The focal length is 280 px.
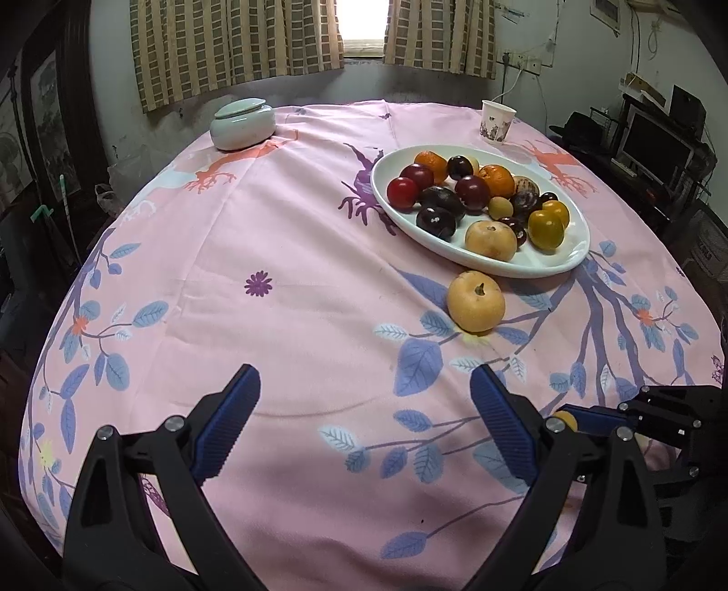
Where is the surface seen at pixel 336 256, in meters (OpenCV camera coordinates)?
(-0.024, -0.028, 0.242)

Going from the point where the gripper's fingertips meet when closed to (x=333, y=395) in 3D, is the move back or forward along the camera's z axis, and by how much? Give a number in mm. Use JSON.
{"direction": "forward", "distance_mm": 31}

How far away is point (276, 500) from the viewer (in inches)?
4.54

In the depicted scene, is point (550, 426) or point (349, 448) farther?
point (349, 448)

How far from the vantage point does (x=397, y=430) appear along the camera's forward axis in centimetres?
14.7

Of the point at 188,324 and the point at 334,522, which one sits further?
the point at 188,324

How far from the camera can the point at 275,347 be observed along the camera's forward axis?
0.184 m

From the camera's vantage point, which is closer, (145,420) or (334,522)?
(334,522)

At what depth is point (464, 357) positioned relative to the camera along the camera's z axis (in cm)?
17.7

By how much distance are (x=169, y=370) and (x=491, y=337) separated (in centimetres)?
23.9

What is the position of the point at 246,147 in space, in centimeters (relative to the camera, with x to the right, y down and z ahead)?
(-22.9, -27.4, 46.2)

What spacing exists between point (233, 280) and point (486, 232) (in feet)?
0.712

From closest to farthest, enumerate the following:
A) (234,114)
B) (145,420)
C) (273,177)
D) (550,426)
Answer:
(550,426) < (145,420) < (273,177) < (234,114)

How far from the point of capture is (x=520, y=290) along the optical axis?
216 millimetres

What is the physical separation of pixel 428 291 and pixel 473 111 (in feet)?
2.214

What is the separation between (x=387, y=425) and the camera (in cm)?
14.9

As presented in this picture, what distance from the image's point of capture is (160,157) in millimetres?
995

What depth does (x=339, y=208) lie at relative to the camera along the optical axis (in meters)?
0.288

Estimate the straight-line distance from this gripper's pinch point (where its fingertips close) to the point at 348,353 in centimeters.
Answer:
5.2

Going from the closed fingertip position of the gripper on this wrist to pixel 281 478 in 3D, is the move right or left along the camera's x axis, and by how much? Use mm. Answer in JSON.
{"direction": "left", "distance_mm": 46}

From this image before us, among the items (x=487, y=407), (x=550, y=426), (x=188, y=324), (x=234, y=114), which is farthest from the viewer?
(x=234, y=114)

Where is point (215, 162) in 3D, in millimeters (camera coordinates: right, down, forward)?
(-270, -231, 421)

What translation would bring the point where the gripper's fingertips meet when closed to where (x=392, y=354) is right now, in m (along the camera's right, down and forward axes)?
(0.019, 0.009, 0.049)

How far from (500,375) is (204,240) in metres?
0.301

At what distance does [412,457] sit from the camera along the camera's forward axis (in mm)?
135

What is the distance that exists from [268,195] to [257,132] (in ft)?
0.789

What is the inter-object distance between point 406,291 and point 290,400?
11.6 cm
